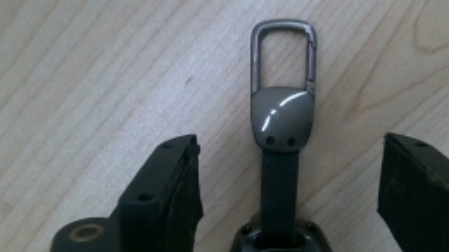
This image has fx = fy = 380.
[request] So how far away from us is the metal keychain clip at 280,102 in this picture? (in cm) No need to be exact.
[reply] 12
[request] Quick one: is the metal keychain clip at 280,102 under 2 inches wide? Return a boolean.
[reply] True
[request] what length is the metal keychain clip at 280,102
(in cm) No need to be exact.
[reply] 4
